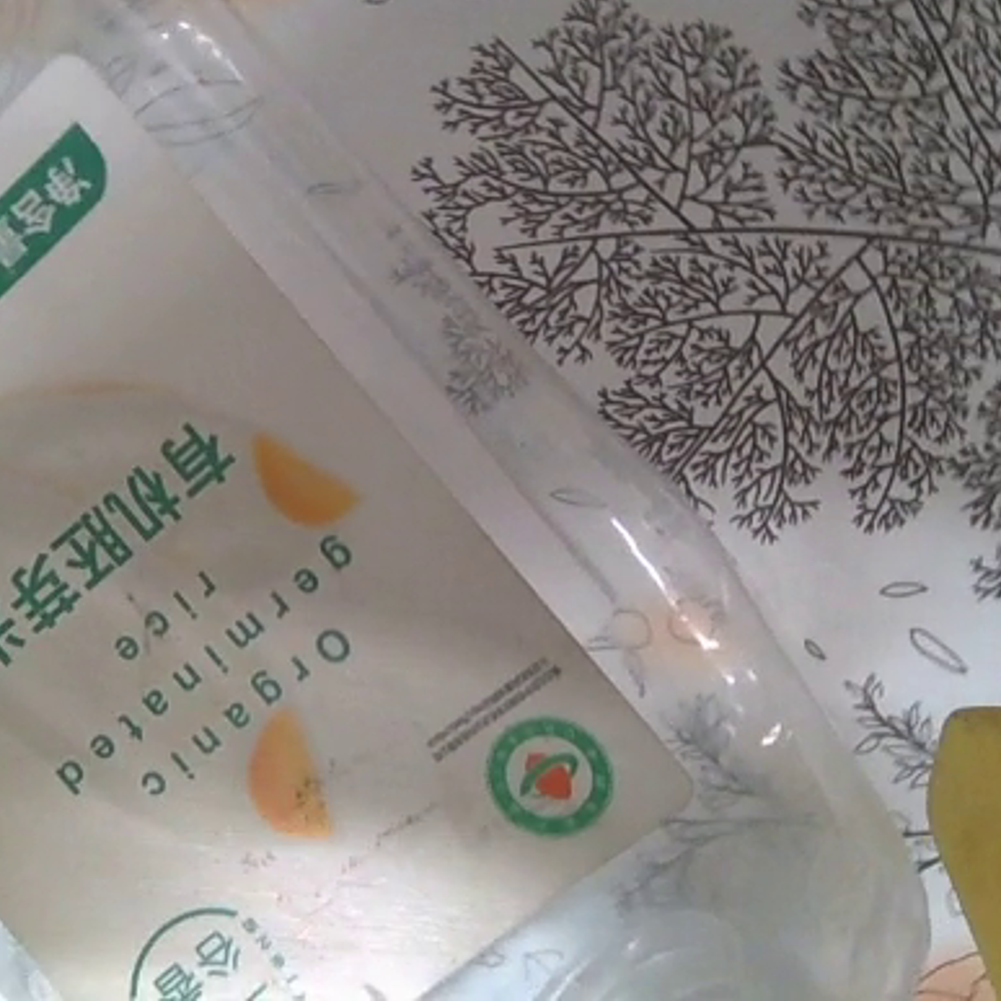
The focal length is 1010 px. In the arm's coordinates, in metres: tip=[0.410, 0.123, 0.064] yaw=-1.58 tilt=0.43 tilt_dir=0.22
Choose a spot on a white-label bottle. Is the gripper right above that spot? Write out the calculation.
White-label bottle: at (179, 536)
Spot straight below the gripper: (431, 764)
Offset right in the image ~ -0.022 m
Offset up in the image ~ 0.022 m
Image right, in the arm's axes = (cos(yaw), sin(yaw)) = (cos(-1.58), sin(-1.58)) = (-0.009, -1.000)
Image up, in the arm's axes = (-sin(yaw), cos(yaw)) = (1.000, -0.009)
Move = offset right * image right + offset up * image up = -0.022 * (-0.009, -1.000) + 0.022 * (1.000, -0.009) = (0.022, 0.022) m
Target = tip + move = (0.410, 0.123) + (0.022, 0.022) = (0.432, 0.145) m
Distance to move = sqrt(0.022**2 + 0.022**2) = 0.031 m
Lined up (within 0.02 m)? 0.031 >= 0.02, so no
